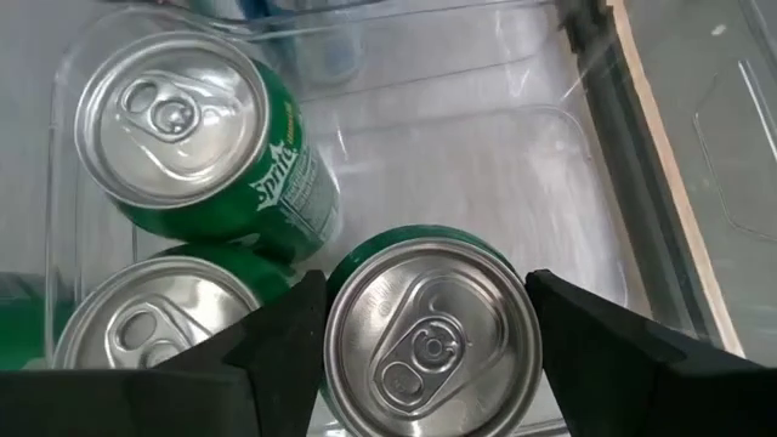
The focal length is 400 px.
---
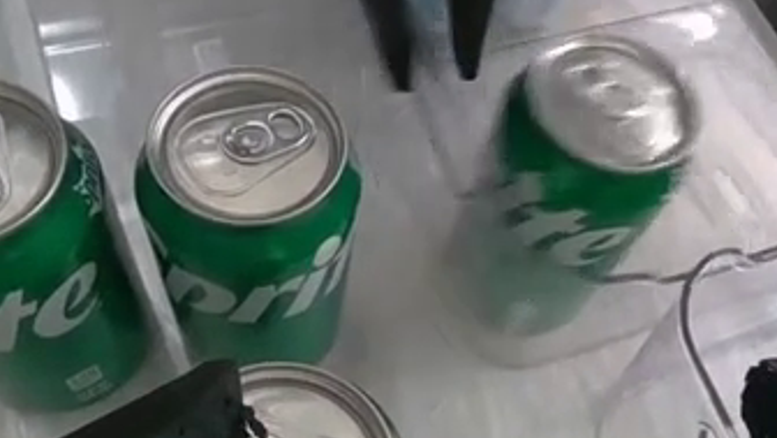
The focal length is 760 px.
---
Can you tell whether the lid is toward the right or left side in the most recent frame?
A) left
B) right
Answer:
A
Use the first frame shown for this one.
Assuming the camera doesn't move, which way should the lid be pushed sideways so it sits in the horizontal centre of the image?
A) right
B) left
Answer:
A
